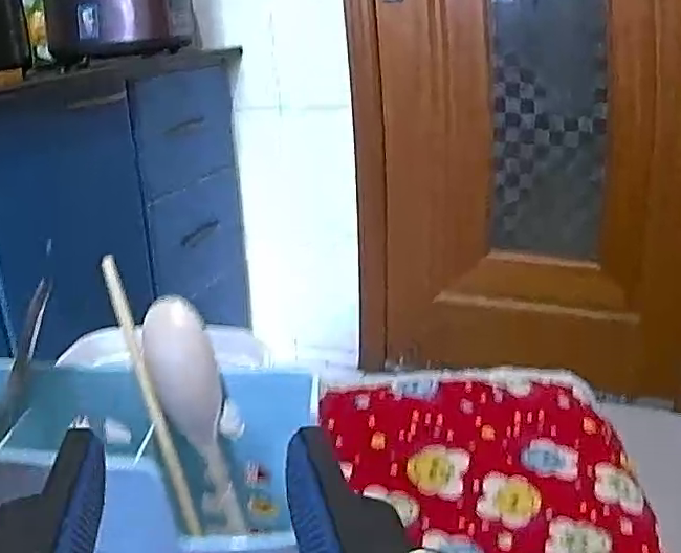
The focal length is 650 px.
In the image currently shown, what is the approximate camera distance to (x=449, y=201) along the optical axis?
1.383 meters

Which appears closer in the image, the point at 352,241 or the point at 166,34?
the point at 166,34

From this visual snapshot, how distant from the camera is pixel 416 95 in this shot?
1.317m

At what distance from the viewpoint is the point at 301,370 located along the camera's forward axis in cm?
24.1

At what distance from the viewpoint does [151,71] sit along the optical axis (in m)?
1.089

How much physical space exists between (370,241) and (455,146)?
0.295 m

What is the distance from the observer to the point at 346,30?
1297mm

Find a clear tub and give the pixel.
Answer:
(239,349)

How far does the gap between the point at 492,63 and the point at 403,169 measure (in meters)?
0.303

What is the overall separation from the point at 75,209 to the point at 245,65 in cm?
62.0

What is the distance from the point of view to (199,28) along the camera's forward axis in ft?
4.576

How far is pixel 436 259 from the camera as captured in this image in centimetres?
143.9

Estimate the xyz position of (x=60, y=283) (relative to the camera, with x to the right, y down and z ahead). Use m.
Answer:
(-0.435, 0.010, 0.934)

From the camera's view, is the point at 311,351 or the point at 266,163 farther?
the point at 311,351

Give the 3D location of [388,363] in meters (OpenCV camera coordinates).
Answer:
(0.121, 0.213, 1.576)

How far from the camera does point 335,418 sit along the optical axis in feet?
1.404

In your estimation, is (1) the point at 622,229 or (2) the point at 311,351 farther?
(2) the point at 311,351

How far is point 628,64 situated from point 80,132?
1047 millimetres
